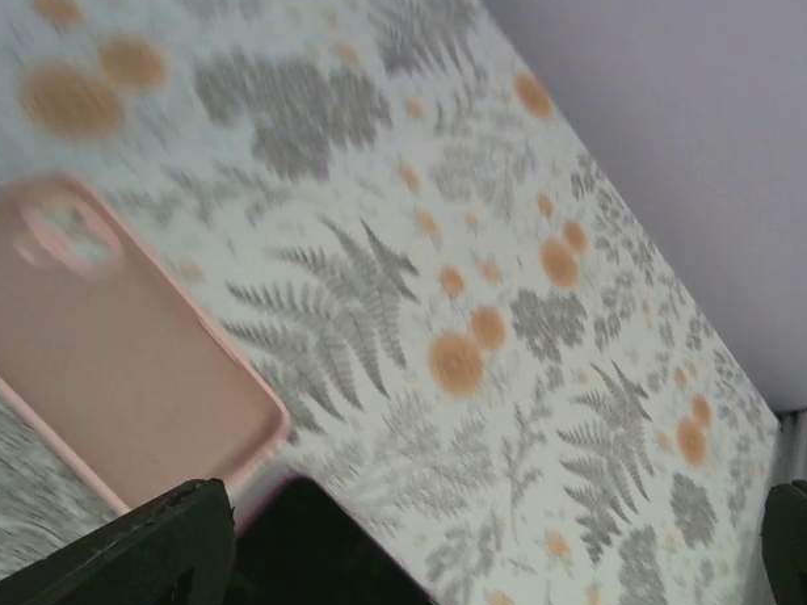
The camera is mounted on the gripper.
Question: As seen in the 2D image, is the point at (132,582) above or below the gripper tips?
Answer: below

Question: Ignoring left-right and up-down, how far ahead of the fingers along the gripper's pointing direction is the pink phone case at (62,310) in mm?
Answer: 137

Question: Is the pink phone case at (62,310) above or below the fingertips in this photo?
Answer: above

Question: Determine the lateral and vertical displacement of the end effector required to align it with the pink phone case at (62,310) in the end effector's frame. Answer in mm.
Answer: 181 left, then 29 down

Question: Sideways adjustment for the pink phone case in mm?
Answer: 181 left

